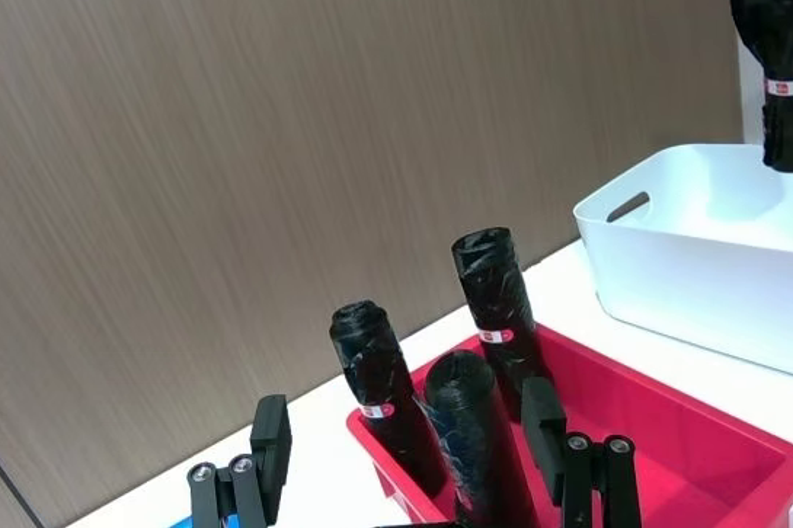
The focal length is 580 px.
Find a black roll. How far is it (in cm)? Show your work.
Position in the image: (464, 410)
Opposite edges: (444, 456), (510, 436)
Size in the image = sqrt((510 - 444)^2 + (456 - 436)^2) = 69 px
Actual size: about 3.7 cm
Distance from the camera = focal length * actual size / size in the image = 580 * 3.7 / 69 = 31.1 cm
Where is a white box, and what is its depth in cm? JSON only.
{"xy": [715, 265], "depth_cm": 44.0}
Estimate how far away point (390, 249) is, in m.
0.63
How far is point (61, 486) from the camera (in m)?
0.52
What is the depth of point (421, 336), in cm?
65.5
